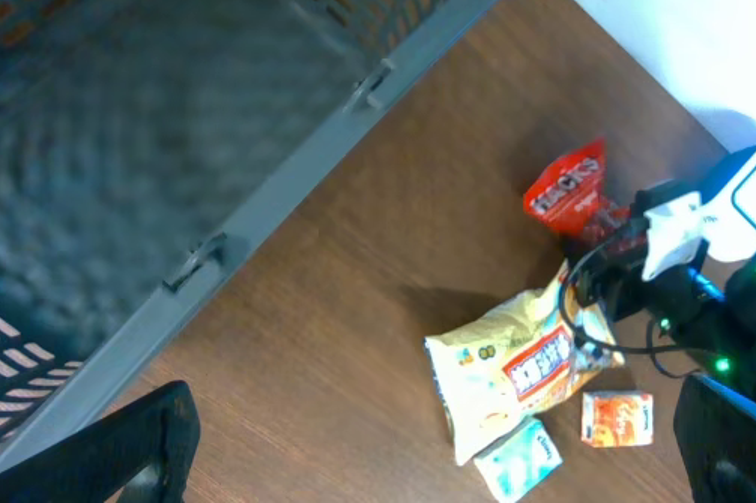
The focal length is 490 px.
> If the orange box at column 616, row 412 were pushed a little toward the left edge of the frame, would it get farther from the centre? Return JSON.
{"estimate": "no"}
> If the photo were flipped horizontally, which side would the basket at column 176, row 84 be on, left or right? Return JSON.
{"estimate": "right"}
